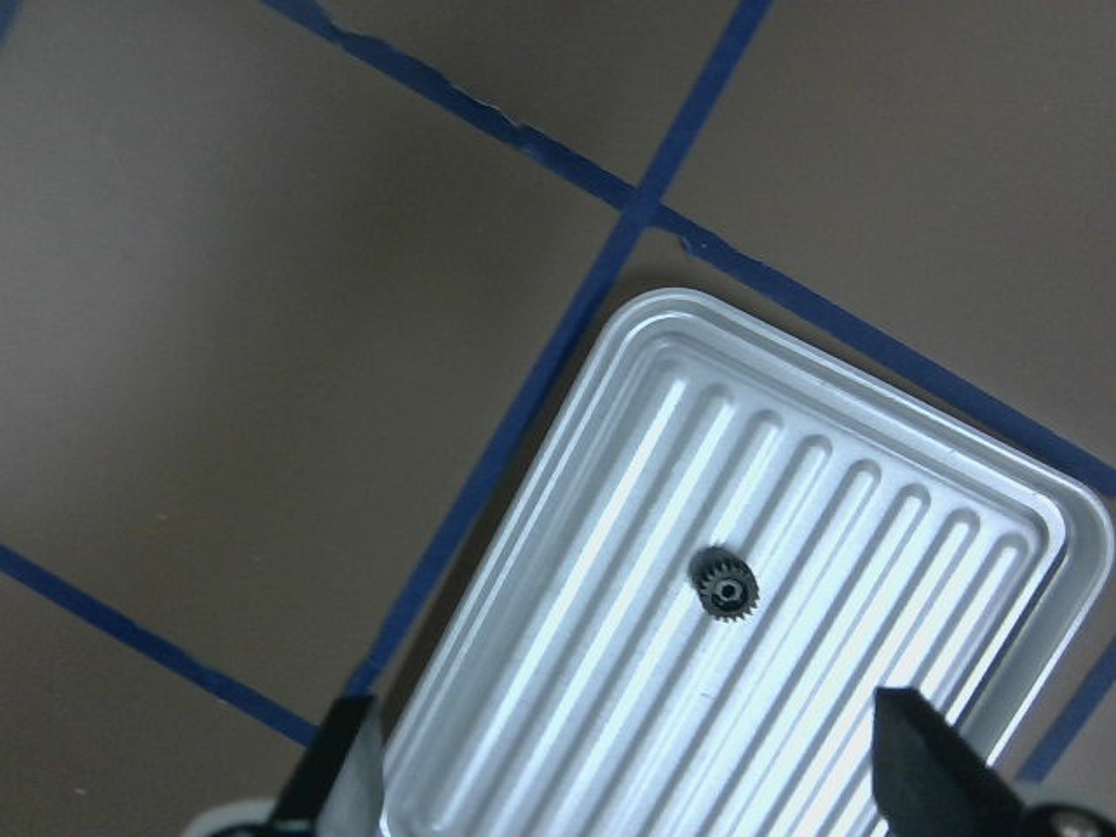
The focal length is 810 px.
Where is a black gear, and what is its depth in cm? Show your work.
Location: (726, 585)
Edges: (714, 548), (737, 618)
Size in pixels = √((737 - 714)² + (618 - 548)²) = 74 px
Physical size ≈ 2.6 cm
Distance = focal length × physical size / size in pixels = 810 × 2.6 / 74 = 28.5 cm
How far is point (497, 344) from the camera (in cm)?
29.4
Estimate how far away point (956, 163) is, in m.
0.278
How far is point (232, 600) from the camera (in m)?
0.311
